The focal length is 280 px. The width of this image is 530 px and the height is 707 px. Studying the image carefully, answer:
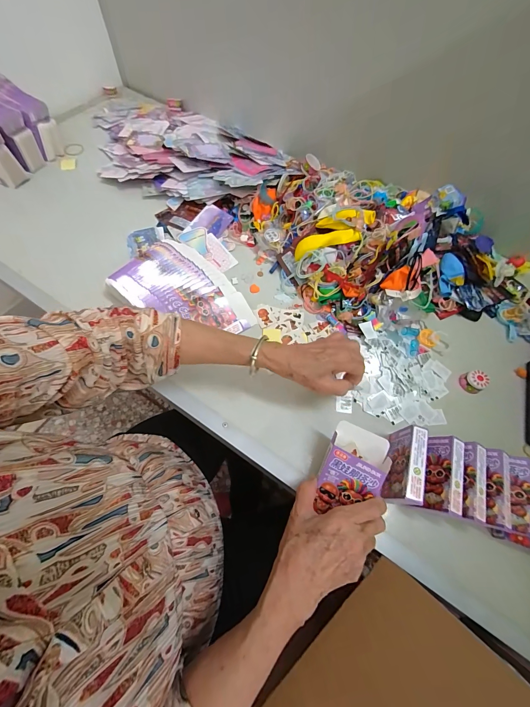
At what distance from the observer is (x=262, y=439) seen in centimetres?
40.0

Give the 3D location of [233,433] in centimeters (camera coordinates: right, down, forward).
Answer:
(-4.5, 11.6, 40.1)

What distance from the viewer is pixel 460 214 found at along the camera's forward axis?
530 millimetres

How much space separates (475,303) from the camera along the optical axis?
512mm

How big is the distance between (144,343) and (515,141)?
73.2 cm

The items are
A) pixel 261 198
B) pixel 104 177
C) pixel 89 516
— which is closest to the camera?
pixel 89 516

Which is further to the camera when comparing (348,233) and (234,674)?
(348,233)

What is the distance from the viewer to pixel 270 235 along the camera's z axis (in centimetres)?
55.1

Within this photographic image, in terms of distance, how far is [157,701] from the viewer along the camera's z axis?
211mm

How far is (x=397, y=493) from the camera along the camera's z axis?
33.1 cm

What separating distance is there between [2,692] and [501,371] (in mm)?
646

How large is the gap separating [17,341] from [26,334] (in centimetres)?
1.0

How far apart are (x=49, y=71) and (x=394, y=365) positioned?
1211mm

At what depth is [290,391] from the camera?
43.8 centimetres

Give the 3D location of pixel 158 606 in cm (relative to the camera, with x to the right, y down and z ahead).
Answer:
(-9.6, 23.0, 24.5)

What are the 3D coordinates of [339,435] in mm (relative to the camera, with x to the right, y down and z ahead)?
(96, 106, 358)

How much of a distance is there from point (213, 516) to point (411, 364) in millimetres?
391

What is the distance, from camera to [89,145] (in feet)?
2.296

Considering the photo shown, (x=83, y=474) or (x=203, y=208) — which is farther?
(x=203, y=208)

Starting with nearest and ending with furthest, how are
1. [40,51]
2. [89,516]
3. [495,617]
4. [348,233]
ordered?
1. [89,516]
2. [495,617]
3. [348,233]
4. [40,51]

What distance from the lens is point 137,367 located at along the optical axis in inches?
13.53

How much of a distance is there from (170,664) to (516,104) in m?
0.898

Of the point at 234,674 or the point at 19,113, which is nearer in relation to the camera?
the point at 234,674
